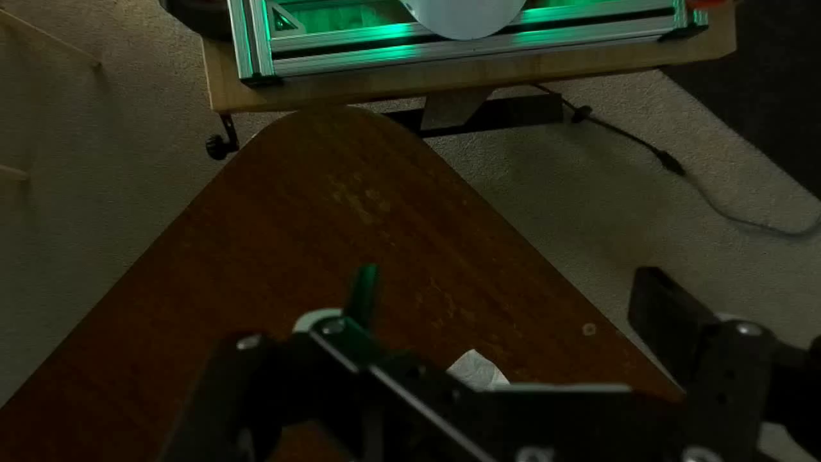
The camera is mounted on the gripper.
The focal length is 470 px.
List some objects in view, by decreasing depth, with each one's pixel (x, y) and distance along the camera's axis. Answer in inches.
black power cable: [669, 163], 49.9 in
white paper piece: [476, 371], 20.5 in
silver aluminum frame: [261, 52], 20.0 in

